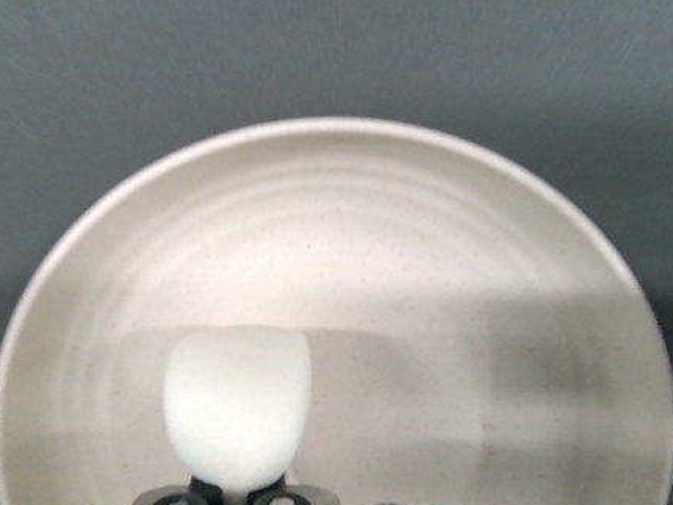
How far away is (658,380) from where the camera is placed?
0.180m

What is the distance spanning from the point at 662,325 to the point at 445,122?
96mm

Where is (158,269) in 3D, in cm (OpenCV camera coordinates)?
(-5.4, 0.5, 18.0)

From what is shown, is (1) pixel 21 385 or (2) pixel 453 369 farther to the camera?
(2) pixel 453 369

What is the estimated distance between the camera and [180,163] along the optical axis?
0.160 meters

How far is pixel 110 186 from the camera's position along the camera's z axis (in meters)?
0.180

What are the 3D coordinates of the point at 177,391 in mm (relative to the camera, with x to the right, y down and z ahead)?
(-36, 31, 134)

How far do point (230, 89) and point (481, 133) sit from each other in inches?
2.95

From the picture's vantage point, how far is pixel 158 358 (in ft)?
0.614

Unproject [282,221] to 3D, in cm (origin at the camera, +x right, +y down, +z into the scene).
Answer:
(-1.6, -0.9, 18.1)

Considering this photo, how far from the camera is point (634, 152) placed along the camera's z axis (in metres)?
0.187

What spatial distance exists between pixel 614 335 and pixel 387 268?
68 millimetres

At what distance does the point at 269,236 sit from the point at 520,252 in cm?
7.4

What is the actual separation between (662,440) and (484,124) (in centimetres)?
10.5

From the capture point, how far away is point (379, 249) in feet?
0.607

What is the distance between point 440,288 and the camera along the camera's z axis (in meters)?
0.189

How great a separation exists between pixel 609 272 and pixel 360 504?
10.7 centimetres

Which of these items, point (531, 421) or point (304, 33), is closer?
point (304, 33)

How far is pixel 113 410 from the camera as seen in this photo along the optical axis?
18.7cm

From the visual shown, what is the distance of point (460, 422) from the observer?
198 millimetres

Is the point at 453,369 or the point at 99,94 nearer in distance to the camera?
the point at 99,94
